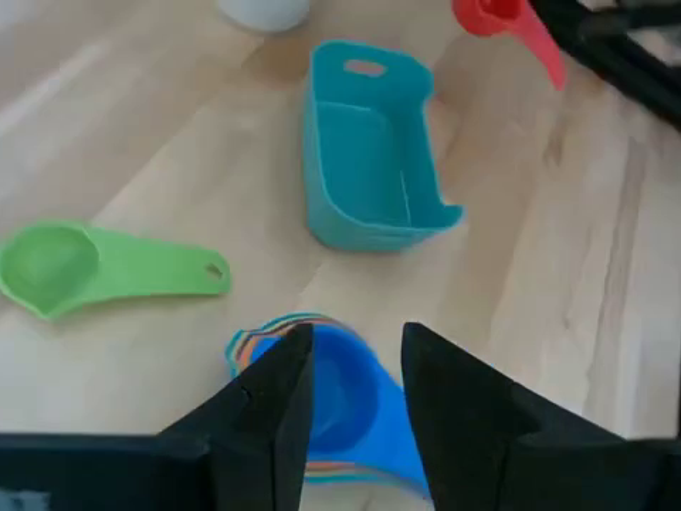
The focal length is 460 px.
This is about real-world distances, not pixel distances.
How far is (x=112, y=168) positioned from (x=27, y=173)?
52mm

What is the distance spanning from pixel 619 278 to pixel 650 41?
14.89 inches

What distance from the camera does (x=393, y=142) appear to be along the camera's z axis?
407mm

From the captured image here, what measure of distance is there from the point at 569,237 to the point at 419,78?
20.9cm

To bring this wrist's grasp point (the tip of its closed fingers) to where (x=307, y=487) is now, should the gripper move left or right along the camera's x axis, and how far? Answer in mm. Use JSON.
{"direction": "left", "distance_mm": 24}

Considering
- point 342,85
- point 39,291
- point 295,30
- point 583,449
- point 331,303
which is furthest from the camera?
point 295,30

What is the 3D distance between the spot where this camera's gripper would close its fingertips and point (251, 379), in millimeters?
40

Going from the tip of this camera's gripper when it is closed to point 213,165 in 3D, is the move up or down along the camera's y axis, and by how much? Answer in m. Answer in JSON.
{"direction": "up", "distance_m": 0.088}

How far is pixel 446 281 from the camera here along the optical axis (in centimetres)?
37.7

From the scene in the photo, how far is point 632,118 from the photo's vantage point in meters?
0.573

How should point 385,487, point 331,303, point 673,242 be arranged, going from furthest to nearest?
1. point 673,242
2. point 331,303
3. point 385,487

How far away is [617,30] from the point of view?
0.540m

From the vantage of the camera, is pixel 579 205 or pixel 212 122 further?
pixel 579 205

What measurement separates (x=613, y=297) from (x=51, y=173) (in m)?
0.473

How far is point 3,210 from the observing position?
0.272m

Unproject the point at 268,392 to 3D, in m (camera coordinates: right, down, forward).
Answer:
(-0.011, 0.021, 0.069)

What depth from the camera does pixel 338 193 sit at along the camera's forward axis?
370 millimetres

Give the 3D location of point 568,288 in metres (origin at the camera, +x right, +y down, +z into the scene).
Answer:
(0.201, 0.030, 0.418)

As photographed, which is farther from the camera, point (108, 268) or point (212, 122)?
point (212, 122)

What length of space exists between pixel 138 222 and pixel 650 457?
0.312 metres

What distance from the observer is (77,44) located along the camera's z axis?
0.338m

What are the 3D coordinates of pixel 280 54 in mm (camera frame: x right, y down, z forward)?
(-55, -180, 409)

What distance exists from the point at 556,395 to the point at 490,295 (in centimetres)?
9.2

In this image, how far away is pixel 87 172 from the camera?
0.991 feet

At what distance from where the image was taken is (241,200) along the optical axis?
338 millimetres

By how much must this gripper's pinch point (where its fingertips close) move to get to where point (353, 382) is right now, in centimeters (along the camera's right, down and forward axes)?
(0.4, 5.3, 15.5)

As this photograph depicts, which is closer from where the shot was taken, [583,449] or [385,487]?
[583,449]
